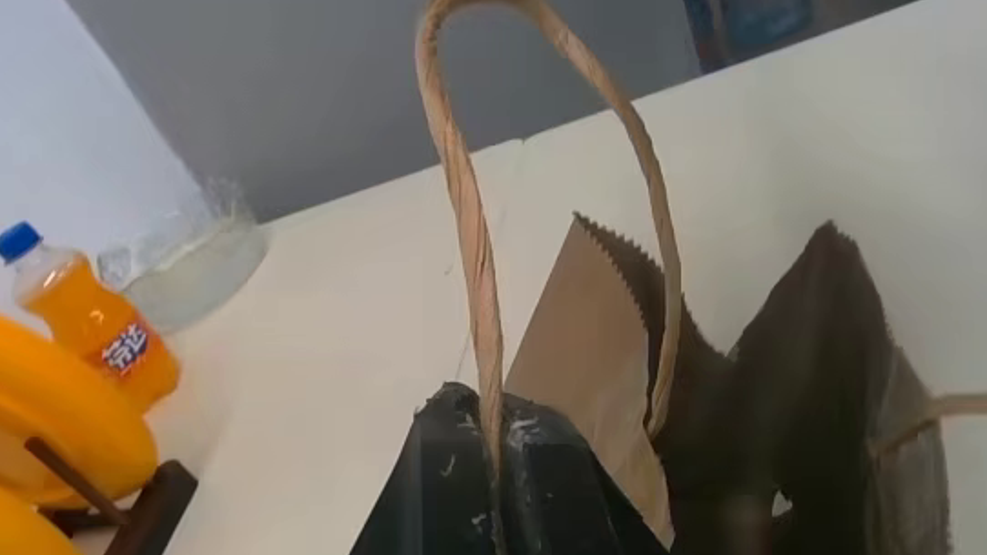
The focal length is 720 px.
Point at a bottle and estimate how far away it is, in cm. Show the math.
Location: (91, 321)
Endpoints: (2, 233), (170, 392)
Span in pixels = √((170 - 2)² + (392 - 233)²) = 231 px
Physical span ≈ 15.2 cm
Depth = focal length × physical span / span in pixels = 720 × 15.2 / 231 = 47.4 cm
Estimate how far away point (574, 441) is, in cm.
7.6
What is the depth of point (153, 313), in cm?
60.1
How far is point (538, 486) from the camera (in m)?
0.069
